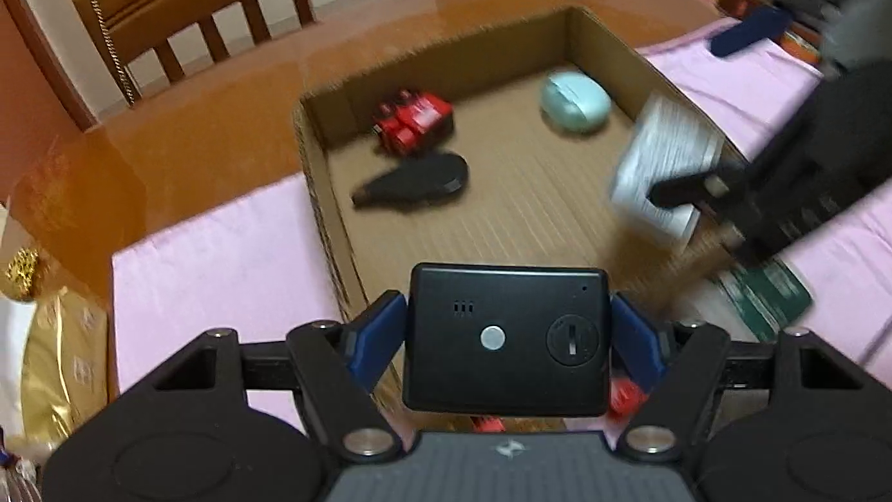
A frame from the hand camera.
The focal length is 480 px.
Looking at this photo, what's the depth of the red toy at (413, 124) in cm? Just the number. 35.1
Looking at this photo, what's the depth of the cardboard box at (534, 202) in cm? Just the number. 33.7
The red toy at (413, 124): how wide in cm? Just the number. 5.9
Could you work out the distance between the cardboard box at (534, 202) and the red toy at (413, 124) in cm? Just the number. 10.8
